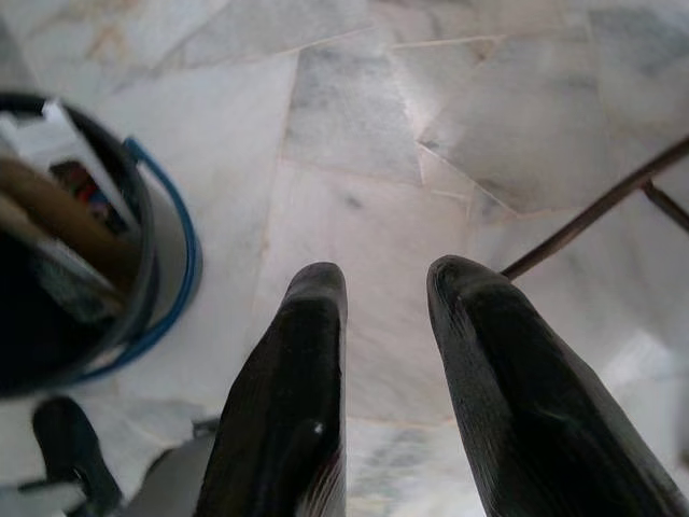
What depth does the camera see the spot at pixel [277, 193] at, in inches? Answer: ~26.6 inches
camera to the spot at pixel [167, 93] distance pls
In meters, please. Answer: ~0.690 meters
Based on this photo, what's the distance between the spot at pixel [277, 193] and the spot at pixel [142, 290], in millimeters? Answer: ~315 millimeters
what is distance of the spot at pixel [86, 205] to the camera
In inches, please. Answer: ~18.3 inches
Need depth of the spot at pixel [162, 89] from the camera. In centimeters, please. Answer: ~69.1 centimeters
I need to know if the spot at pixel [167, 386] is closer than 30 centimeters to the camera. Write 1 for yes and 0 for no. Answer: 0
